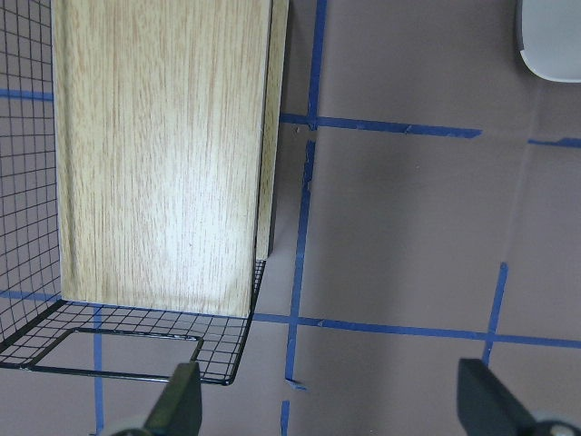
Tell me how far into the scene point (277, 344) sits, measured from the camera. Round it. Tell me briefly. Along the camera's viewing axis, point (277, 344) is 0.52 meters out.
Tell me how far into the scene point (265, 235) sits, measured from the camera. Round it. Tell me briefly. Along the camera's viewing axis, point (265, 235) is 0.47 meters out.
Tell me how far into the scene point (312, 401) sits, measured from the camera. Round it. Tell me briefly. Along the camera's viewing axis, point (312, 401) is 0.54 meters out.
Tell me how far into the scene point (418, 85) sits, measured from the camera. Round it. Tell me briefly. Along the camera's viewing axis, point (418, 85) is 0.45 meters out.
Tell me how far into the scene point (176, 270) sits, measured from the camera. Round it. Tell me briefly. Along the camera's viewing axis, point (176, 270) is 0.34 meters out.
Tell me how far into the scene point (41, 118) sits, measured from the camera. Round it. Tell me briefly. Along the camera's viewing axis, point (41, 118) is 0.46 meters out.
